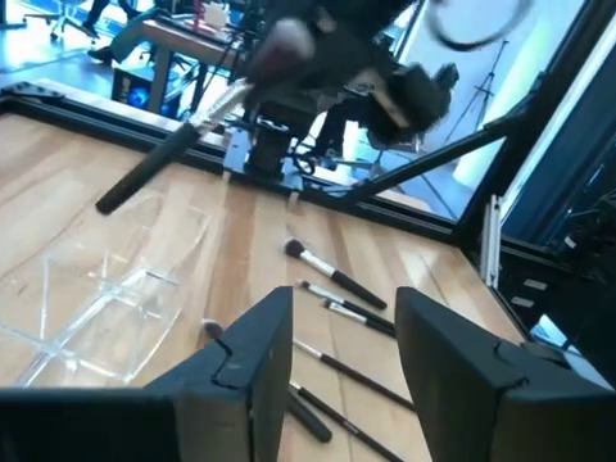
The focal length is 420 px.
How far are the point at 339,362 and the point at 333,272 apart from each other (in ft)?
0.457

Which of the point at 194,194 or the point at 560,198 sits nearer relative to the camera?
the point at 194,194

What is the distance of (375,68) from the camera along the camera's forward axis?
25.7 centimetres

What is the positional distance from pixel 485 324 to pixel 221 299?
33.7cm

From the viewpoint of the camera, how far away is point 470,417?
0.068 meters

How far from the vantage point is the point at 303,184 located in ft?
2.148

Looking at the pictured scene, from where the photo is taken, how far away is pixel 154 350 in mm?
311

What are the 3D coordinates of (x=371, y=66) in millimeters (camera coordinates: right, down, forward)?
(39, -101, 255)

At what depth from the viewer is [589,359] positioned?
222.3 cm

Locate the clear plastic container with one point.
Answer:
(89, 315)

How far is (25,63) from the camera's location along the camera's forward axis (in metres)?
3.133

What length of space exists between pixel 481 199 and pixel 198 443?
700mm

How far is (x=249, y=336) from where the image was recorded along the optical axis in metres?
0.075

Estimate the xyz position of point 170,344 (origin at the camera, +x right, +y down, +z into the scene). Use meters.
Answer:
(-0.107, 0.088, 0.322)

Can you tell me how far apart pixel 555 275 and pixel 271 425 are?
0.810m

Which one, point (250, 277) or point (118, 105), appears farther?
point (118, 105)

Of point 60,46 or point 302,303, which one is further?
point 60,46

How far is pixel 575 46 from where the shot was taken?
0.561 meters
